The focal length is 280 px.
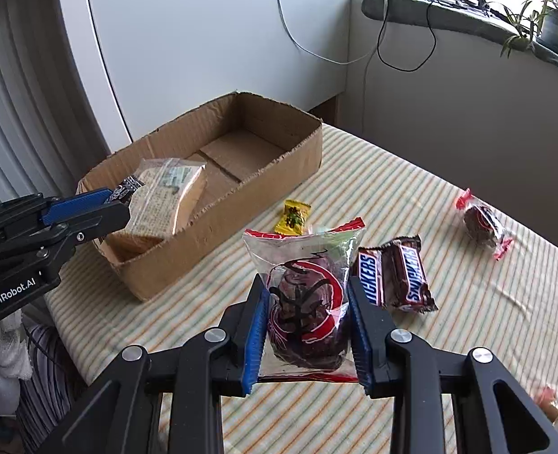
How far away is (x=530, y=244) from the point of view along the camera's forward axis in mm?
230

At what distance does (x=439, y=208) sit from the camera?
279 millimetres

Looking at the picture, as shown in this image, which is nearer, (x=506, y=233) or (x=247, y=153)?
(x=506, y=233)

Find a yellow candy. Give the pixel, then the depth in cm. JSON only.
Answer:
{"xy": [294, 216], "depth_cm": 27.7}

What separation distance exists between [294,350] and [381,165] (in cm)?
29.7

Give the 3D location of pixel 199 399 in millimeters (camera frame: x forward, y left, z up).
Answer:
(54, 19, -40)

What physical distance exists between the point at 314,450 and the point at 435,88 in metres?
0.724

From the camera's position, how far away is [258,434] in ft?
0.530

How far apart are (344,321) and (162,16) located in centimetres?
43.7

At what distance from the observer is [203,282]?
0.246m

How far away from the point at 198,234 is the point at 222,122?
0.218 m

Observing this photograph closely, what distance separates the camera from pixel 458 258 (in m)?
0.238

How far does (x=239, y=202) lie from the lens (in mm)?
245

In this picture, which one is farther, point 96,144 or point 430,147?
point 430,147

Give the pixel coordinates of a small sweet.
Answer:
[548, 406]

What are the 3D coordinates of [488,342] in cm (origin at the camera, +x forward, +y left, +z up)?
(18.0, -18.3, -10.8)

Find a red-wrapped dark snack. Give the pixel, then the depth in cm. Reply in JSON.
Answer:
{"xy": [483, 223], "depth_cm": 22.9}

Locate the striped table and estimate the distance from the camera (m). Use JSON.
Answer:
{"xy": [505, 311], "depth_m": 0.193}

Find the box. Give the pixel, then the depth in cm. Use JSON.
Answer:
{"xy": [258, 180], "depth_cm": 24.3}

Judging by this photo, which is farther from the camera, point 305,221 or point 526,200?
point 526,200

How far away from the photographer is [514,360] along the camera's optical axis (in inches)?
6.35

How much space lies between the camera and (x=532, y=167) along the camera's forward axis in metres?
0.446
